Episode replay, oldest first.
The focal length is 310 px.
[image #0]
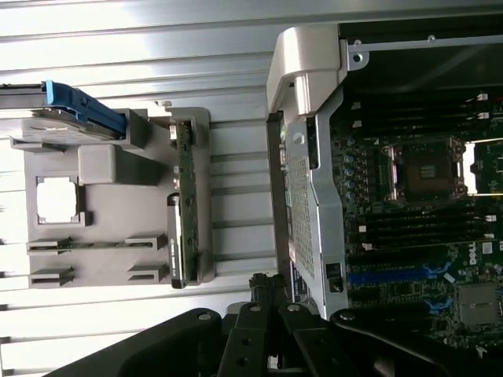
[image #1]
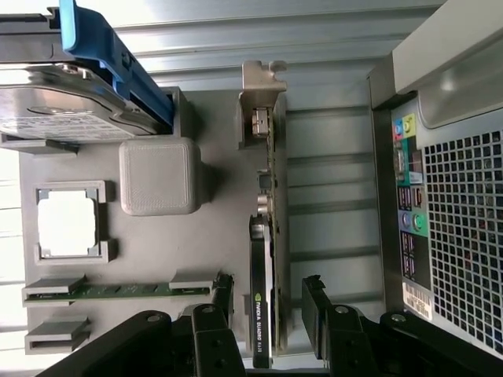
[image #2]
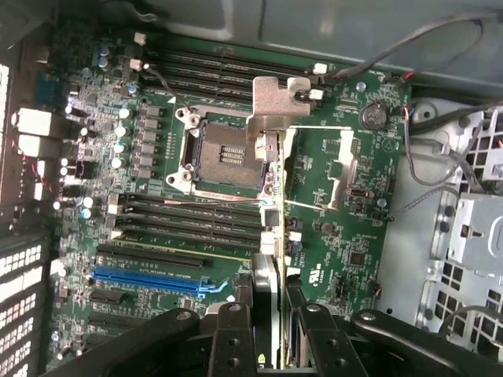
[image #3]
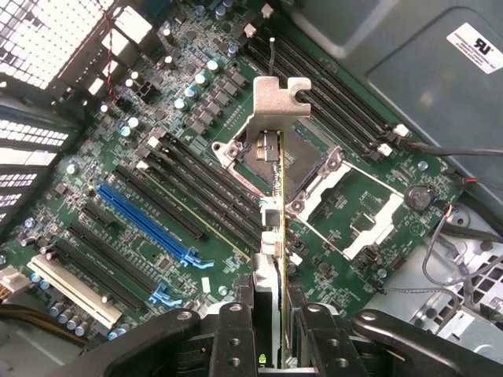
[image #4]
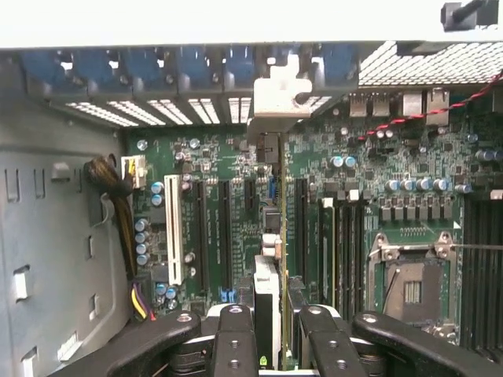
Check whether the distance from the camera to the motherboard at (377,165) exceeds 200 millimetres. Yep.
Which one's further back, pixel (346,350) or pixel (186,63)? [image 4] Pixel (186,63).
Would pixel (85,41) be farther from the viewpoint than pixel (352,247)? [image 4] Nope.
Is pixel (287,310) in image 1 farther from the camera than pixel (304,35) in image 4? Yep.
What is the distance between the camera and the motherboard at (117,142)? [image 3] Around 260 millimetres.
